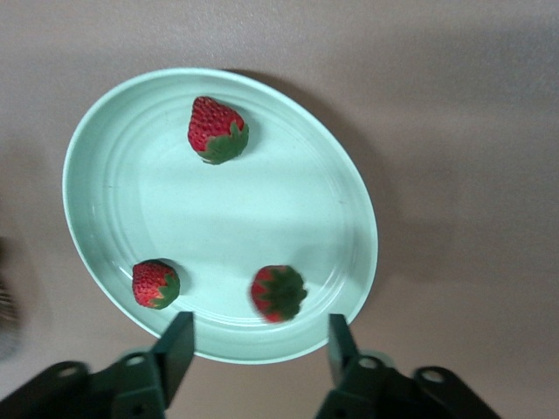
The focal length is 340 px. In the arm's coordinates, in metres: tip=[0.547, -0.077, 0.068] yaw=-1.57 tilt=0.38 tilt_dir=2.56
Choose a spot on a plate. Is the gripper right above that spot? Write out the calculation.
Plate: pixel (217, 218)
Spot straight below the gripper: (284, 278)
Offset right in the image ≈ -0.047 m
Offset up in the image ≈ 0.031 m
Image right, in the arm's axes = (cos(yaw), sin(yaw)) = (cos(-1.57), sin(-1.57)) = (0.001, -1.000)
Image up, in the arm's axes = (-sin(yaw), cos(yaw)) = (1.000, 0.001)
Move = offset right × image right + offset up × image up = -0.047 × (0.001, -1.000) + 0.031 × (1.000, 0.001) = (0.031, 0.047) m
Target = tip + move = (0.547, -0.077) + (0.031, 0.047) = (0.578, -0.030) m
Length of the move = √(0.031² + 0.047²) = 0.056 m
Lined up (within 0.02 m)? 0.056 ≥ 0.02, so no
